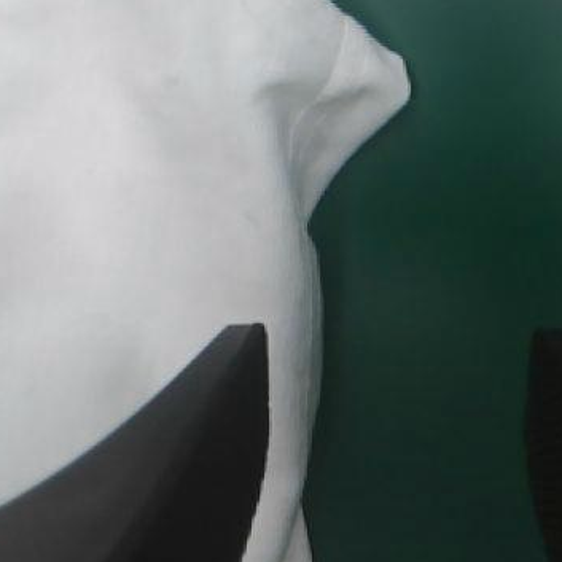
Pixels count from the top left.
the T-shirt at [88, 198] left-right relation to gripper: left
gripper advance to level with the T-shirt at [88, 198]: 0.059 meters
